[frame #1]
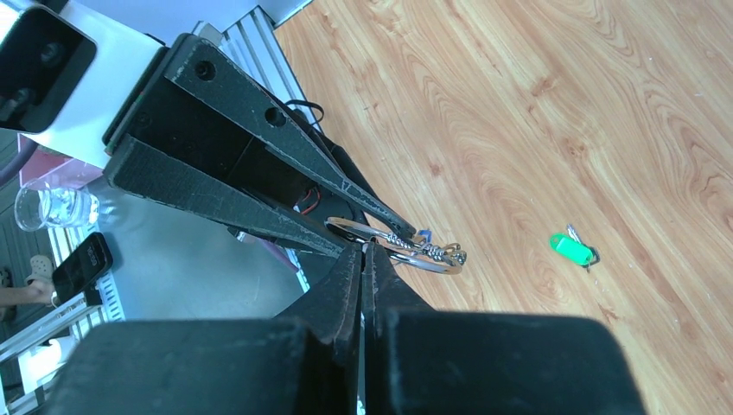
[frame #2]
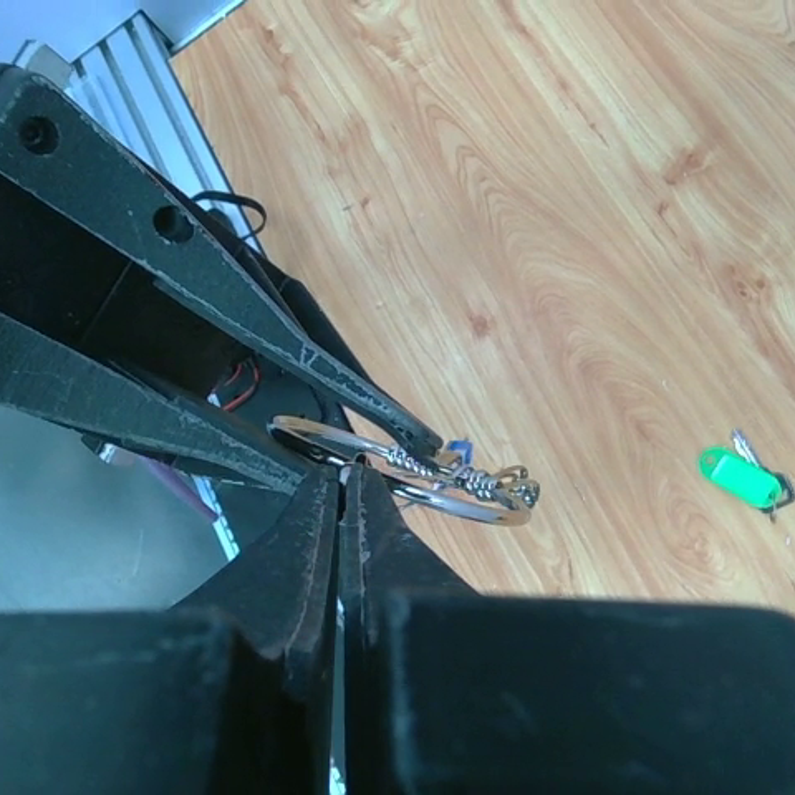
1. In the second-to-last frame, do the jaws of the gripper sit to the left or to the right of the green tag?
left
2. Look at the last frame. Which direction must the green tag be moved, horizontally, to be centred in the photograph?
left
